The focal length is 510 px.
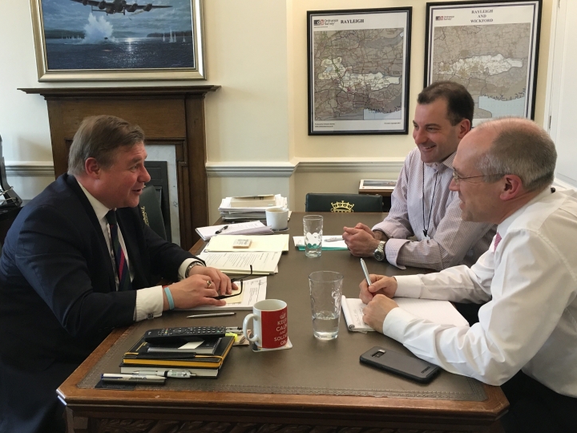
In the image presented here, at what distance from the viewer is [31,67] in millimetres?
3559

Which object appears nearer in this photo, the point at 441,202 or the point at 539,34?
the point at 441,202

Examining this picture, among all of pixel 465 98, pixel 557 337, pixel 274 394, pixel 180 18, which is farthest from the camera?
pixel 180 18

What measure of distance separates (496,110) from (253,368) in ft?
10.5

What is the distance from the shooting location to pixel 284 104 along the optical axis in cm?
346

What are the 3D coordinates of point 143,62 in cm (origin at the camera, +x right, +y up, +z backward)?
(-99, 105, -348)

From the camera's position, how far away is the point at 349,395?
981 millimetres

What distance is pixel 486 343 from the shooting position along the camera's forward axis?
1.04m

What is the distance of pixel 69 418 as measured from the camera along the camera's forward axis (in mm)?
1024

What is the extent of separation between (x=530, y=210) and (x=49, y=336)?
1.30m

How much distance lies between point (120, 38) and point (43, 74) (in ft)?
1.98

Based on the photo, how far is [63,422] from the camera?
1317 millimetres

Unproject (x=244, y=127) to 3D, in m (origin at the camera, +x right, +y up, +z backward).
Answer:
(-0.31, 0.62, -3.52)

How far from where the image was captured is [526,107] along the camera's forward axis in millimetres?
3647

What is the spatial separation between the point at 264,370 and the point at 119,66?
118 inches

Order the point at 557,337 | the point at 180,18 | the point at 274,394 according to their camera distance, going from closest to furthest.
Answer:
the point at 274,394 → the point at 557,337 → the point at 180,18

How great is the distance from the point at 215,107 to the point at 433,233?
1.96 meters

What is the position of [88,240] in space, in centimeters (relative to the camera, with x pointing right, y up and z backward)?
(-57, -7, -145)

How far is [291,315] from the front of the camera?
53.3 inches

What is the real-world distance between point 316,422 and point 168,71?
9.76 feet

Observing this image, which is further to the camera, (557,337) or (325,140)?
(325,140)

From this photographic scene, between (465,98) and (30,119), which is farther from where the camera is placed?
(30,119)

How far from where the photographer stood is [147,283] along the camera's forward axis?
70.7 inches
